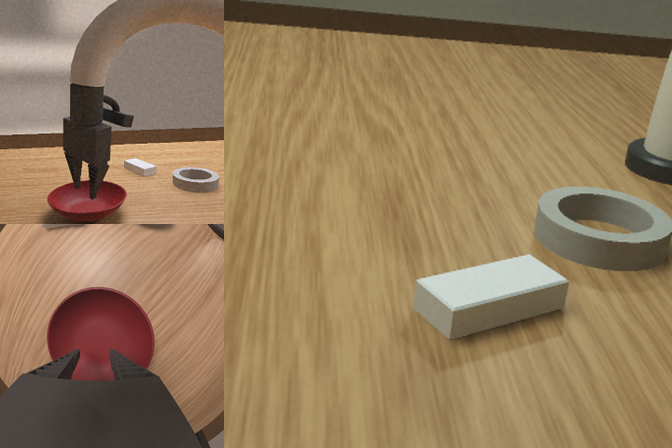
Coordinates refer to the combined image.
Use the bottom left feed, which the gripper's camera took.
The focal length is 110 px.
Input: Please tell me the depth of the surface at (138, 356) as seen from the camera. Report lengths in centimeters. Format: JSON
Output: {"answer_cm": 15.6}
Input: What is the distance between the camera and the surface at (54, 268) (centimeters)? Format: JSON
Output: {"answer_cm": 15.4}
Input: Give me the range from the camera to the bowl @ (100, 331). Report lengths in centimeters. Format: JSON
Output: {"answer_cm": 16.7}
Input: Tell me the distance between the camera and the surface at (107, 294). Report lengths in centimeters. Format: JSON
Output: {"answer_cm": 13.3}
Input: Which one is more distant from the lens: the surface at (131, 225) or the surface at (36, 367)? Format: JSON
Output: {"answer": "surface at (36, 367)"}
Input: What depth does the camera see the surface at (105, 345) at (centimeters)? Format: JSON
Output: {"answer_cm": 17.1}
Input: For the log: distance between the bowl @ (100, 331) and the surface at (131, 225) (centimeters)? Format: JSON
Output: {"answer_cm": 20.2}
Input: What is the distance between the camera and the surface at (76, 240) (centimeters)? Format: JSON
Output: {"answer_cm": 14.0}
